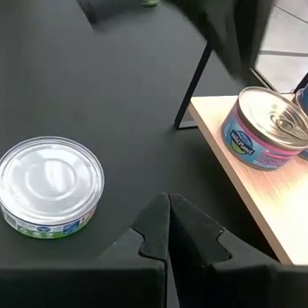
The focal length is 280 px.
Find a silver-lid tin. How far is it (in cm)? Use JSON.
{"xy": [50, 186], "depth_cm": 21.9}
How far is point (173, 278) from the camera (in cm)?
23.6
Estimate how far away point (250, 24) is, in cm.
18.4
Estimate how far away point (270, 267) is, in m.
0.036
